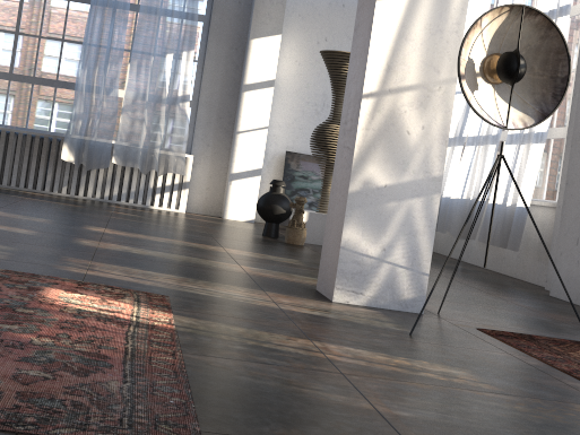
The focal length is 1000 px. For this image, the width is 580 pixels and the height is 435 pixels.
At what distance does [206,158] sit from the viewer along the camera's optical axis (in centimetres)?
1503

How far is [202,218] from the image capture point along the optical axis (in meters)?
13.9

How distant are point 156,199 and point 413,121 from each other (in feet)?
28.6

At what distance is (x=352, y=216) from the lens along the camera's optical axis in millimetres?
6300

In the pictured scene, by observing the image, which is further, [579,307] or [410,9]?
[579,307]

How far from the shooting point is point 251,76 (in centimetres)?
1468

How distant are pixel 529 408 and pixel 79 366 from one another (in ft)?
5.56

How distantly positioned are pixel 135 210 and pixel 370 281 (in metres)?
7.45

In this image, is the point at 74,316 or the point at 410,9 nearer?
the point at 74,316

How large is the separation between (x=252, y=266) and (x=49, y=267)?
2338mm

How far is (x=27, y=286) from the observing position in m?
4.82

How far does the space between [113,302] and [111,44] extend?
33.9 feet

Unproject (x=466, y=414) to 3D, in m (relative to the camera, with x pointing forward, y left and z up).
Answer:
(3.57, -0.61, -0.68)

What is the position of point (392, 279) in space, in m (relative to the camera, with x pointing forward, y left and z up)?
(6.37, -0.64, -0.39)

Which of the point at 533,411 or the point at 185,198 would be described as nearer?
the point at 533,411

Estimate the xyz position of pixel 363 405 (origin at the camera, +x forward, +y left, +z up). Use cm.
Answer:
(344, -25, -63)

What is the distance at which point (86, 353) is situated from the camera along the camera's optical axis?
3.53 metres

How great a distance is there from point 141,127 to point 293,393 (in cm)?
1107

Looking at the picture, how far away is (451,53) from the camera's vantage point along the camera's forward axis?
634cm

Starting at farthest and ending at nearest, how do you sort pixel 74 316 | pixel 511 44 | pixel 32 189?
pixel 32 189 > pixel 511 44 > pixel 74 316

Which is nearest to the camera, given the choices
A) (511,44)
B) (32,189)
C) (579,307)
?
(511,44)

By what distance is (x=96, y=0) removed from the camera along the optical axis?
14435mm

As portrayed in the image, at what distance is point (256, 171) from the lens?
1477 centimetres
